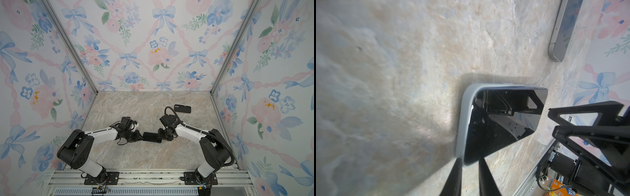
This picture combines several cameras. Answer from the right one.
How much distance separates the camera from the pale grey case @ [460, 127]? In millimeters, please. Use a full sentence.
Looking through the camera, the pale grey case @ [460, 127] is about 92 mm away.
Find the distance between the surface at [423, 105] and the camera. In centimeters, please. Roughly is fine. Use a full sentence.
The surface at [423, 105] has a depth from the camera of 7 cm.
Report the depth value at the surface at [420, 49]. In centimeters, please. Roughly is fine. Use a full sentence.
From the viewpoint of this photo, the surface at [420, 49] is 6 cm away.
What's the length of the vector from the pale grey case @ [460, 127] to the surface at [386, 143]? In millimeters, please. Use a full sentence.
The surface at [386, 143] lies at a distance from the pale grey case @ [460, 127] of about 50 mm.
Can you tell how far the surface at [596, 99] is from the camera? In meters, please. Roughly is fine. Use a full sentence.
Looking through the camera, the surface at [596, 99] is about 0.49 m away.
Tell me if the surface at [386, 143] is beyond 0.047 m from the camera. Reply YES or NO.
YES
